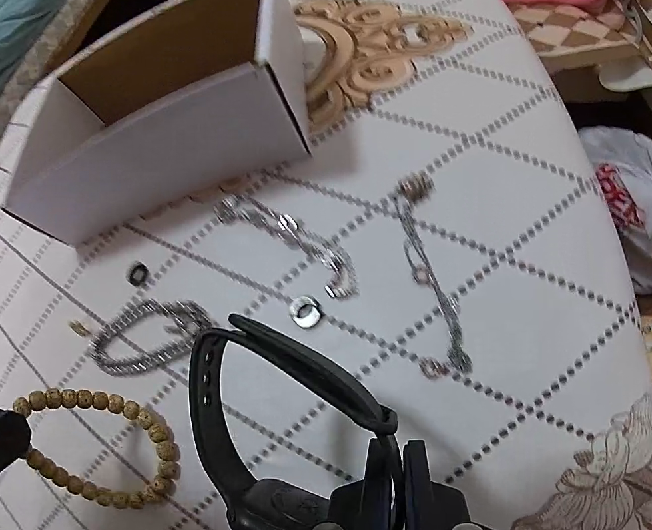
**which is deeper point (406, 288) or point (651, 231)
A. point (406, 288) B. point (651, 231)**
B. point (651, 231)

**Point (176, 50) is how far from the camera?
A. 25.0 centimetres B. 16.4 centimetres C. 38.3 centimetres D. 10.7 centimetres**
A. 25.0 centimetres

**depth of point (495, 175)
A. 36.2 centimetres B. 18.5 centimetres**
B. 18.5 centimetres

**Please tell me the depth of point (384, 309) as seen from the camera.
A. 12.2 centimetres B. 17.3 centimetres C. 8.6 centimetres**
B. 17.3 centimetres

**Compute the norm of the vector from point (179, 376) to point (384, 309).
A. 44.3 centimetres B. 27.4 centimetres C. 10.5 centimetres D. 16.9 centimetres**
C. 10.5 centimetres

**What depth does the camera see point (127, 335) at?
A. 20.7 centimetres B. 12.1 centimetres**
A. 20.7 centimetres

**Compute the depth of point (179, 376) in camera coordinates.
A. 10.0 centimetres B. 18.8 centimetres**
B. 18.8 centimetres

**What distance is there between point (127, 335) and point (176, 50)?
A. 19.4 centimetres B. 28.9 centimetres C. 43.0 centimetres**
A. 19.4 centimetres

